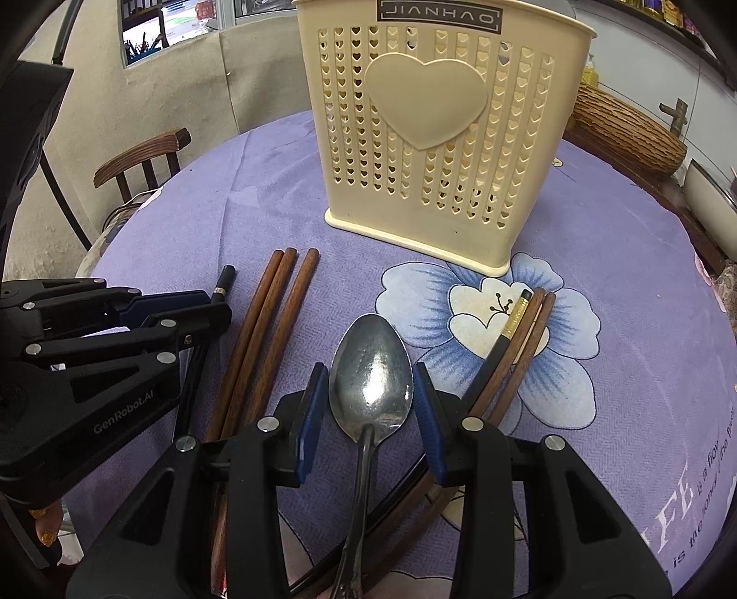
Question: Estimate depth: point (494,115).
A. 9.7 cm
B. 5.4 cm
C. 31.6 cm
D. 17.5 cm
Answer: A.

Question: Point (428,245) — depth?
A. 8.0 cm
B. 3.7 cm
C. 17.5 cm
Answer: C.

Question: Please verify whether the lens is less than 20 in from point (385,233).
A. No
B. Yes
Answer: B.

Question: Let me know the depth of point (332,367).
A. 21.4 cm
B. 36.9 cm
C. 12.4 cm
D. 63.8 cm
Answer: C.

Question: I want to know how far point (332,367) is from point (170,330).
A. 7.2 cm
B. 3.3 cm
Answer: A.

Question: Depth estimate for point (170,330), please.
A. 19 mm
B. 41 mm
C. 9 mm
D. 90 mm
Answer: D.

